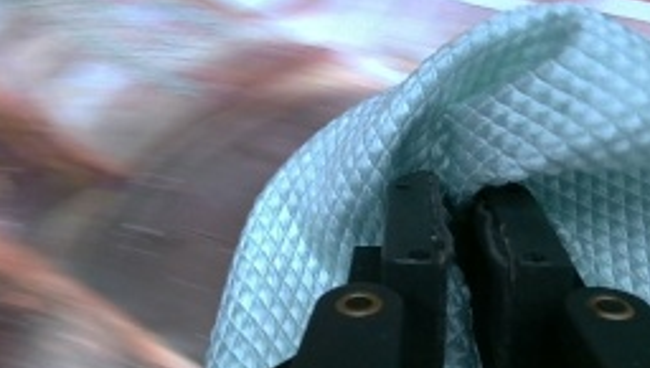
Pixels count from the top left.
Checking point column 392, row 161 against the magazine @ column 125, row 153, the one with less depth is point column 392, row 161.
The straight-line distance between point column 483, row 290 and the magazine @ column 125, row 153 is 9.6 centimetres.
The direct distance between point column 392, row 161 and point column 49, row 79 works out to 10.2 centimetres.
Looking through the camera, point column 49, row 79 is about 15.3 centimetres away.
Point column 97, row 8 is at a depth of 15.9 centimetres.
